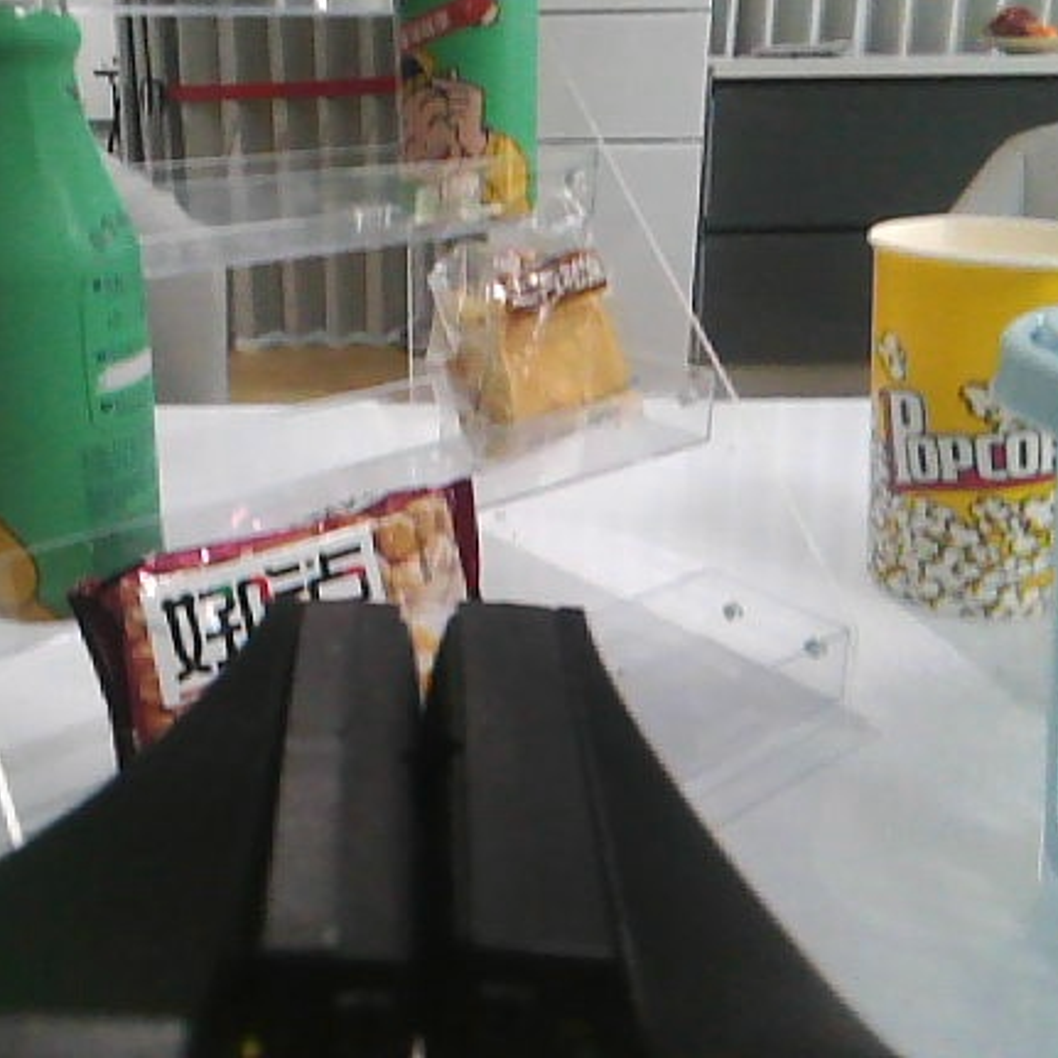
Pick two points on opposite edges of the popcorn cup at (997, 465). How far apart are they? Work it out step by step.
True size ≈ 19.9 cm
Endpoints: (989, 617), (1010, 220)
Apparent size = √((1010 − 989)² + (617 − 220)²) = 398 px
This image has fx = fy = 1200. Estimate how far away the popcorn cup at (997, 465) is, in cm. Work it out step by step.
Distance from the camera = focal length × true size / apparent size = 1200 × 19.9 / 398 = 60.0 cm
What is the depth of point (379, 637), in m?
0.11
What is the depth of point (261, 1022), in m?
0.07
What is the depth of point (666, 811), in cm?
8.5
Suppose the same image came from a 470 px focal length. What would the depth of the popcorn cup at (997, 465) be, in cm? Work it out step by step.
Distance from the camera = focal length × true size / apparent size = 470 × 19.9 / 398 = 23.5 cm
